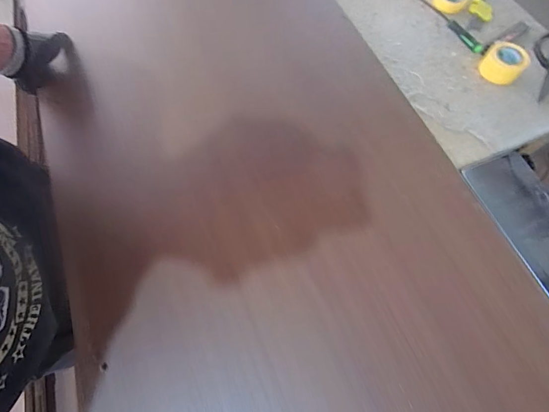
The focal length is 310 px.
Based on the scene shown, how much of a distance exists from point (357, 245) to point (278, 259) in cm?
10.9

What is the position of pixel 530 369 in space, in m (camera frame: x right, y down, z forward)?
(0.307, 0.195, 0.373)

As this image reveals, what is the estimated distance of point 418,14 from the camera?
62.8cm

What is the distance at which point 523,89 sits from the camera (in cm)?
55.1

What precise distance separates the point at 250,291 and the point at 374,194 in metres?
0.221

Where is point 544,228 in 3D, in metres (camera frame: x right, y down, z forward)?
(0.370, 0.031, 0.427)

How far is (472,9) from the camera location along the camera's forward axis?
24.80 inches

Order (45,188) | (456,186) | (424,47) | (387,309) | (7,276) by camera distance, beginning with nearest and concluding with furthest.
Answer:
1. (7,276)
2. (387,309)
3. (456,186)
4. (45,188)
5. (424,47)

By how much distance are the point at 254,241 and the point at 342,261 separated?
0.122 metres

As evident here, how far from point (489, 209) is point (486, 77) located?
278 millimetres

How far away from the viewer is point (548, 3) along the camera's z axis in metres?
2.001

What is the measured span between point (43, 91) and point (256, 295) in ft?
1.649

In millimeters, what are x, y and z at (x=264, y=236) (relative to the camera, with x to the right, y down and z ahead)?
(-13, 42, 434)

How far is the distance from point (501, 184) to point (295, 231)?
31.3cm

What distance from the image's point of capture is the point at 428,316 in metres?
0.389

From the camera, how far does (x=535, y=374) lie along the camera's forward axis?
1.221 feet

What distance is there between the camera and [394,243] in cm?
42.2

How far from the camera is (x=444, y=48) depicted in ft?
1.932

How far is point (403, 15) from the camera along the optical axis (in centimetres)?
62.9

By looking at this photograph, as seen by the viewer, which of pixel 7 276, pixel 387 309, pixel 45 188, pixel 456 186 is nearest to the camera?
pixel 7 276

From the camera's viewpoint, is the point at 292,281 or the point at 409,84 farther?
the point at 409,84

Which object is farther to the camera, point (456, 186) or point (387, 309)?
point (456, 186)

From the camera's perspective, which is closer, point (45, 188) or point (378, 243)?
point (378, 243)
